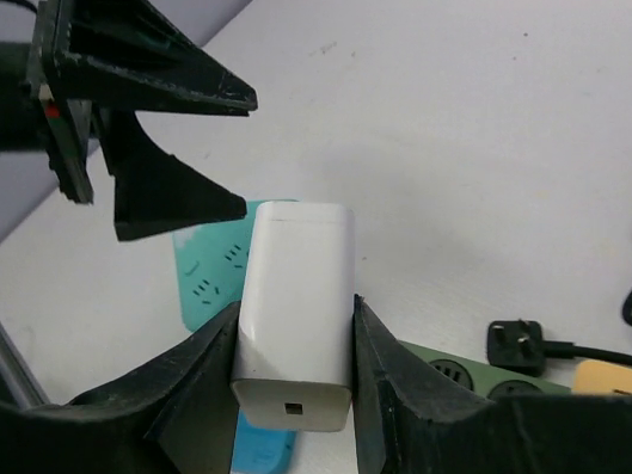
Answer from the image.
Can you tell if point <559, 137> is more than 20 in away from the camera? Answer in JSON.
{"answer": false}
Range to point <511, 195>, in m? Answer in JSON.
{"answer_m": 0.393}
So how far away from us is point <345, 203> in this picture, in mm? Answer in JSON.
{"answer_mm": 455}
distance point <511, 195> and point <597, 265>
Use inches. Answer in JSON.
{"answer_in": 3.6}
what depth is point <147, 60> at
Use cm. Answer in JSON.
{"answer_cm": 20.9}
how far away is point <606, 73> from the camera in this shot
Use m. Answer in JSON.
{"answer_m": 0.432}
